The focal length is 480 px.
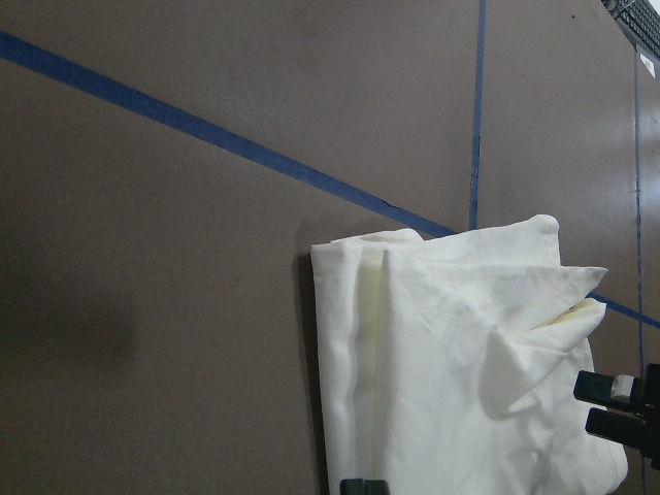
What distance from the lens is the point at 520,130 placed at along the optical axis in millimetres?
440

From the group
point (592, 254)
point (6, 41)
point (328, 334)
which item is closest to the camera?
point (6, 41)

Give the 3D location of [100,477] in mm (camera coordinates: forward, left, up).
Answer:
(185, 89, -88)

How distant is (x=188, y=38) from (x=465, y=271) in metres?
0.225

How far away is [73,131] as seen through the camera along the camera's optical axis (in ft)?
0.624

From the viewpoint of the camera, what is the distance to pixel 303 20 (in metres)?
0.276

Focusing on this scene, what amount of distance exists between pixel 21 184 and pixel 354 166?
175mm

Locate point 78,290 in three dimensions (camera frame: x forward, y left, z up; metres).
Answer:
(0.187, 0.098, -0.016)

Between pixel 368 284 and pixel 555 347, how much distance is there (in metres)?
0.183

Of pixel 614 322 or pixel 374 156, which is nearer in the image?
pixel 374 156

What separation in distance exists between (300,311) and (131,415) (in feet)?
0.313

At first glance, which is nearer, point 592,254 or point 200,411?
point 200,411

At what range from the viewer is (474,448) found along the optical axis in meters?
0.315

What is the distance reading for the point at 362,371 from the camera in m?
0.260

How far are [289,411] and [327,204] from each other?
4.51 inches

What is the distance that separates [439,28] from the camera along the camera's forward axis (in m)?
0.367

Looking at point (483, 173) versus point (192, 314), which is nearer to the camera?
point (192, 314)

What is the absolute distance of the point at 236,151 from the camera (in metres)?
0.239

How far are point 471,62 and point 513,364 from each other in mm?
242

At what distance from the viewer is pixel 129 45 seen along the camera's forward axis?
208 mm

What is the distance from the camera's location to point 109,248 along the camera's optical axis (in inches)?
7.70

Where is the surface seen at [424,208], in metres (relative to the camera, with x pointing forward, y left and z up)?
(0.335, -0.065, 0.029)

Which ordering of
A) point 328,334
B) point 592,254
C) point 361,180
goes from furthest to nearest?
point 592,254
point 361,180
point 328,334
